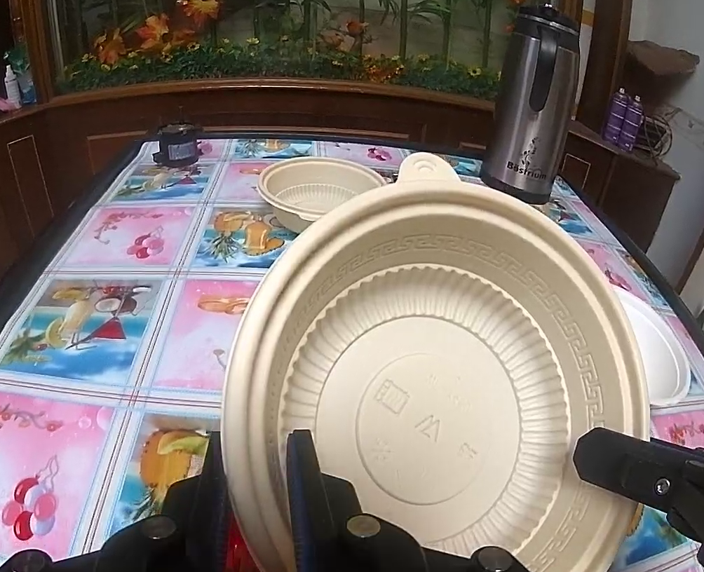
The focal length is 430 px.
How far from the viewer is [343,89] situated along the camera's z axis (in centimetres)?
127.1

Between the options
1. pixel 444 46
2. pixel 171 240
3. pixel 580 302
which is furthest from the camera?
pixel 444 46

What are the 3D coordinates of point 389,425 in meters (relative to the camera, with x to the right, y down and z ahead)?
(0.014, 0.049, 0.147)

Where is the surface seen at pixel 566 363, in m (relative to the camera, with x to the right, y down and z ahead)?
(0.086, 0.027, 0.153)

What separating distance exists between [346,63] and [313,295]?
4.499 feet

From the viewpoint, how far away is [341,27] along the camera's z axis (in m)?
1.241

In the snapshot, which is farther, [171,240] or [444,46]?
[444,46]

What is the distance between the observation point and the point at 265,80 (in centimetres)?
123.5

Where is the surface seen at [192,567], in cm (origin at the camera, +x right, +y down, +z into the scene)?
(-2.7, 5.2, 6.3)

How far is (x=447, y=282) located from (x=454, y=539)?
0.094 meters

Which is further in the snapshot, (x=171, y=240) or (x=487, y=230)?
(x=171, y=240)

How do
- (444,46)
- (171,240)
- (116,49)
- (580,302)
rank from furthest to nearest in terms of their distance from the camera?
(444,46)
(116,49)
(171,240)
(580,302)

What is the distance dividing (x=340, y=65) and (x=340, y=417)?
4.507ft

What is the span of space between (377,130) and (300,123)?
0.833 feet

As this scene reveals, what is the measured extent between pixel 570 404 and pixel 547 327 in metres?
0.031

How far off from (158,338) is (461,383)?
0.254m

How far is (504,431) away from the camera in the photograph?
0.513 feet

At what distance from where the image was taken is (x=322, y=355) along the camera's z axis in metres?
0.146

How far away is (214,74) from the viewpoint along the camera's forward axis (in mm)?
1229

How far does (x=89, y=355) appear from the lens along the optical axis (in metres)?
0.291

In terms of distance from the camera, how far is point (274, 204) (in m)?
0.427

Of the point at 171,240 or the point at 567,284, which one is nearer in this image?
the point at 567,284

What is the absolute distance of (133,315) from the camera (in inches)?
13.16
